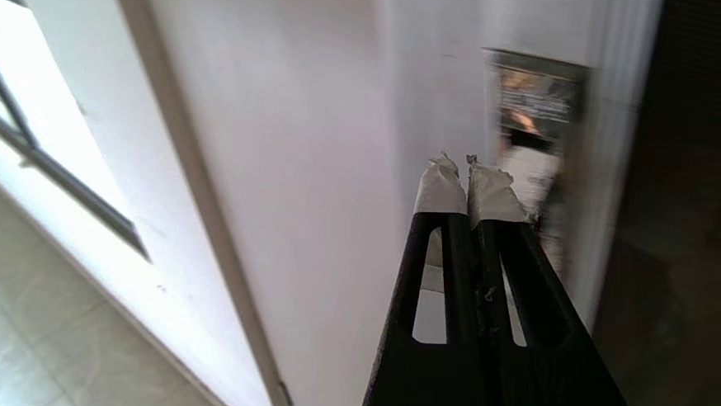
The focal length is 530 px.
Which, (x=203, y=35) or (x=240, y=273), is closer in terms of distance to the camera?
(x=203, y=35)

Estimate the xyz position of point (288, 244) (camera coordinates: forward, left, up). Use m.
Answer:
(0.791, 0.102, -0.060)

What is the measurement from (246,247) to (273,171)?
0.253 meters

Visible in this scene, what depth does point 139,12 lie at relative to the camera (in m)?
0.723

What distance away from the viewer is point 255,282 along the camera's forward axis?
983 millimetres

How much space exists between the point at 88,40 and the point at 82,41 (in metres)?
0.021

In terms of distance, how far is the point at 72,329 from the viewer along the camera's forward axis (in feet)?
7.056

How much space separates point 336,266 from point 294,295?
0.632ft

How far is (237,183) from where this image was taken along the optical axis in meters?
0.800

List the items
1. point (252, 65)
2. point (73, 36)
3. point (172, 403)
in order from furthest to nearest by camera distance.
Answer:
point (172, 403), point (73, 36), point (252, 65)

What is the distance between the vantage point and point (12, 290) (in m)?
2.381

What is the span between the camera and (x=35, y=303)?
2.298 m

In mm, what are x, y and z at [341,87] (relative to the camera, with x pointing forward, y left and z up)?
(516, 17, 111)

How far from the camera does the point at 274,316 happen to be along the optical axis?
1004 millimetres

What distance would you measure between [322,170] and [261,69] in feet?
0.421

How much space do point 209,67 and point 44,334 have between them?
75.41 inches

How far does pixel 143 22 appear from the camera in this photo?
732 millimetres

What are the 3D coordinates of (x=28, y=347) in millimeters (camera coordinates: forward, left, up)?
(2124, 1226, -539)

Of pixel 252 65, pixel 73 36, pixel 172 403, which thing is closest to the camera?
pixel 252 65

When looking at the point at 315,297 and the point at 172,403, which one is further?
the point at 172,403

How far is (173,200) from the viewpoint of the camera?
0.942 m

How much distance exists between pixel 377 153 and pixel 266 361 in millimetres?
773
